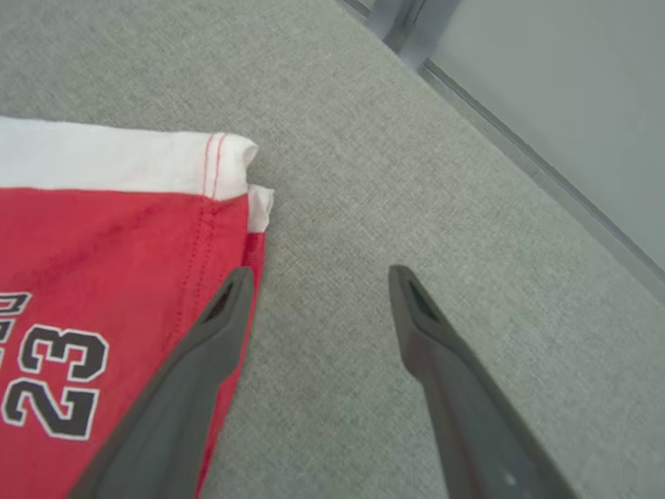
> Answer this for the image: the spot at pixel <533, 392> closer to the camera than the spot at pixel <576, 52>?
yes
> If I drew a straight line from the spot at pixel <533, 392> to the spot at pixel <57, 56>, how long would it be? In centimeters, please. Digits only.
26.2
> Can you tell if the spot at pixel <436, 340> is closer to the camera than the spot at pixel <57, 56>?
yes
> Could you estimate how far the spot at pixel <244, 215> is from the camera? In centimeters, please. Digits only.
13.0
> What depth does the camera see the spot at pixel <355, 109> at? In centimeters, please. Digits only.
17.2
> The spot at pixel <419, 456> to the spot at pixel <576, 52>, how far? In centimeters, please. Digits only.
44.7
